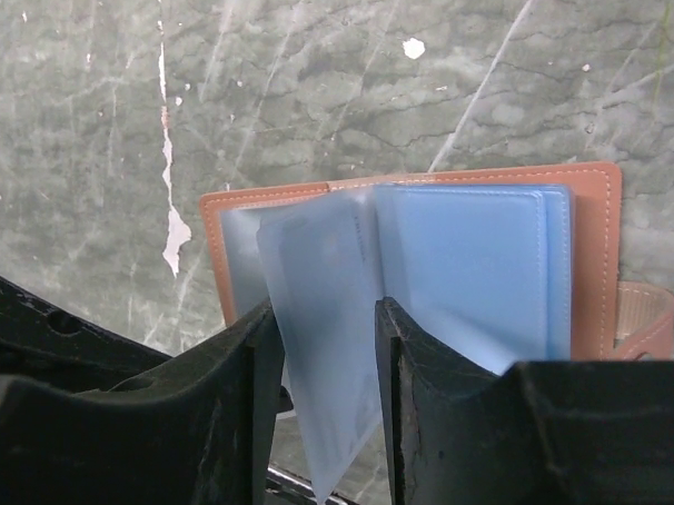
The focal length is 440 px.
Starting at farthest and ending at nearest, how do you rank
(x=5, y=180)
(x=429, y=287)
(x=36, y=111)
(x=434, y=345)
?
(x=5, y=180) → (x=36, y=111) → (x=429, y=287) → (x=434, y=345)

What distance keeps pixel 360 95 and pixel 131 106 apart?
12.1 centimetres

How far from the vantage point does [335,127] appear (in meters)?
0.17

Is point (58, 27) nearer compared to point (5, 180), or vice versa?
point (58, 27)

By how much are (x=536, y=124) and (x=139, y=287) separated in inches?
8.76

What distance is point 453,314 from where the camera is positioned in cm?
17.0

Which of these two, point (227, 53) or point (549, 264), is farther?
point (227, 53)

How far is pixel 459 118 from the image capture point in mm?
152

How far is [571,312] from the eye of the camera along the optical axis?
15.5cm

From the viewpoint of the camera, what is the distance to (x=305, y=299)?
14.8cm

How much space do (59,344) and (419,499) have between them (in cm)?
11.2

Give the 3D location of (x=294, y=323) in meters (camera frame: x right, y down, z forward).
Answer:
(-0.014, 0.023, 0.144)

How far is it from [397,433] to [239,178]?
0.14m

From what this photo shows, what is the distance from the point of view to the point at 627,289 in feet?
0.48

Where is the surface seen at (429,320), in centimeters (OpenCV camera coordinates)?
(3.7, 2.7, 17.4)

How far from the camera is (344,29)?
0.16 meters

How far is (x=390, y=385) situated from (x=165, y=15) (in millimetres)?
182

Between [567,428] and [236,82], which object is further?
[236,82]

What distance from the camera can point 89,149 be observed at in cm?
23.8

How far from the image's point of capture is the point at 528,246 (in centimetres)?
15.2

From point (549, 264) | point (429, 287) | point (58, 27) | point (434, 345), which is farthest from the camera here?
point (58, 27)

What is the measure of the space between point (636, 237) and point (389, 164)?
88 millimetres

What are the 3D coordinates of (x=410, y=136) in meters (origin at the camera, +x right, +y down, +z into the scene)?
(0.027, -0.043, 0.161)
